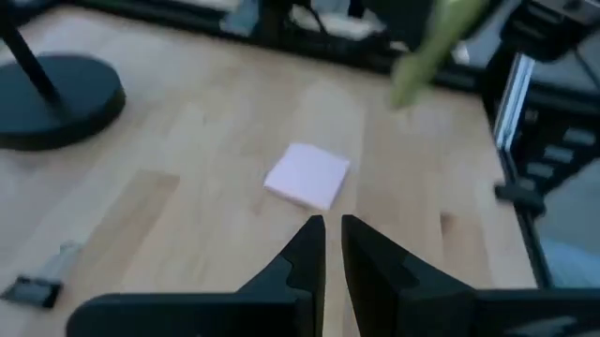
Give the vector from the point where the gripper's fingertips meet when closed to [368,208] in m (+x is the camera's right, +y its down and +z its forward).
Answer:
(0.061, 0.020, 0.215)

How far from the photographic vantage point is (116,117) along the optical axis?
362 millimetres

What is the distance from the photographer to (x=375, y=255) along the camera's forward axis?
7.4 cm

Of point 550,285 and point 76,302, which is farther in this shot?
point 550,285

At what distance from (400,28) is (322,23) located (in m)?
0.45

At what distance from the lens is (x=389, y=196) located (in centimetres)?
33.9

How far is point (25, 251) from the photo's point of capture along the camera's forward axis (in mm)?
252

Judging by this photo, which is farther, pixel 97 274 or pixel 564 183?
pixel 564 183

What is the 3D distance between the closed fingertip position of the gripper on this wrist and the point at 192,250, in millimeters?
202

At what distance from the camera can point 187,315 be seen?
35 millimetres

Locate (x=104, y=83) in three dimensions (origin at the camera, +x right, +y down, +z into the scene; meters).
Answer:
(-0.238, -0.106, 0.361)

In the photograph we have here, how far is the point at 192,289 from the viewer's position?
0.25m

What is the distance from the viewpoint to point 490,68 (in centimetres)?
46.1

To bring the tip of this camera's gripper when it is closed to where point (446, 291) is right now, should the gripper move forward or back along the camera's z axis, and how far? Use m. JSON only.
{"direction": "back", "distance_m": 0.054}

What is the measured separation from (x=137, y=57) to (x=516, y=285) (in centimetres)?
55.0

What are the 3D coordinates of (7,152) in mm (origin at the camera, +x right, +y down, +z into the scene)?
(-307, -20, 313)

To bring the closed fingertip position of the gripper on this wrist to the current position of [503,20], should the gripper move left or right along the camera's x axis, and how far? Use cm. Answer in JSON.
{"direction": "right", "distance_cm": 10.3}

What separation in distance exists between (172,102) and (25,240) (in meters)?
0.21

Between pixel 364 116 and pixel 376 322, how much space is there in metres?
0.38

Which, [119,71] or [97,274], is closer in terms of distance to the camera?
[97,274]

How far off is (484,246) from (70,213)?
406 mm

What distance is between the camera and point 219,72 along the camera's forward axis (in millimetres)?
446

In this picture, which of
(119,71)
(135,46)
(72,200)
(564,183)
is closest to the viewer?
(72,200)

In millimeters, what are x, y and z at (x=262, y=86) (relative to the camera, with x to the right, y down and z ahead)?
(-58, -123, 438)

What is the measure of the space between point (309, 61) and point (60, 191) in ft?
1.24

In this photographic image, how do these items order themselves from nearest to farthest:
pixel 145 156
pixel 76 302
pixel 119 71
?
pixel 76 302 < pixel 145 156 < pixel 119 71

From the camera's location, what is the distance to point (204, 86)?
42.2 cm
